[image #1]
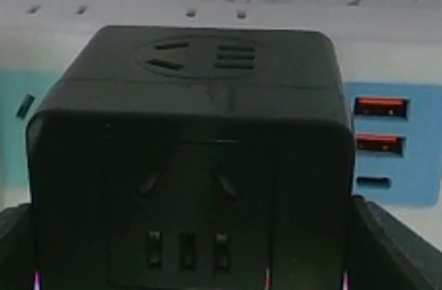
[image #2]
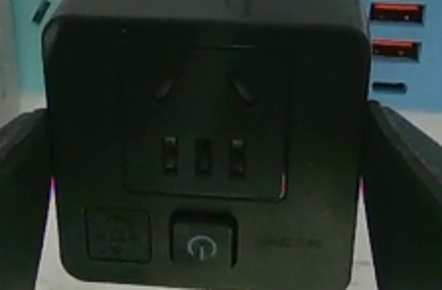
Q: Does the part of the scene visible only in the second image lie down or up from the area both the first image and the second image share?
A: down
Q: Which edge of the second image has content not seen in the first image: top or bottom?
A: bottom
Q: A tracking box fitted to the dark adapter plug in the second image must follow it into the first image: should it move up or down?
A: down
